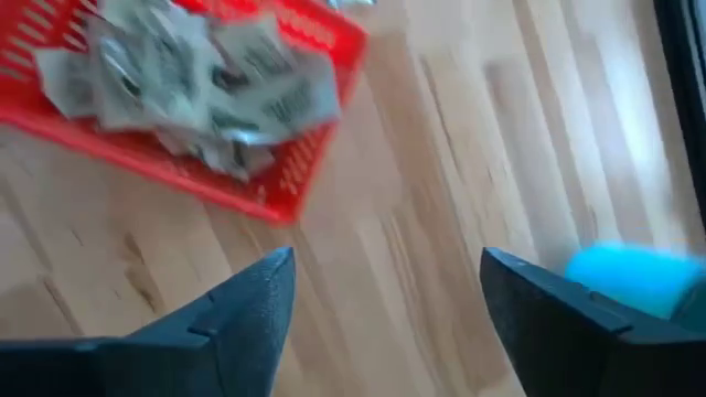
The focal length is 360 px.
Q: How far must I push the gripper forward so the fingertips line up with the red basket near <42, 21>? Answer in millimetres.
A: 93 millimetres
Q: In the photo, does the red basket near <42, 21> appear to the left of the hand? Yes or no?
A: yes
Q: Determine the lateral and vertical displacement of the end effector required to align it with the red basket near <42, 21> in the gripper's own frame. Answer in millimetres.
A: 163 millimetres left; 76 millimetres up
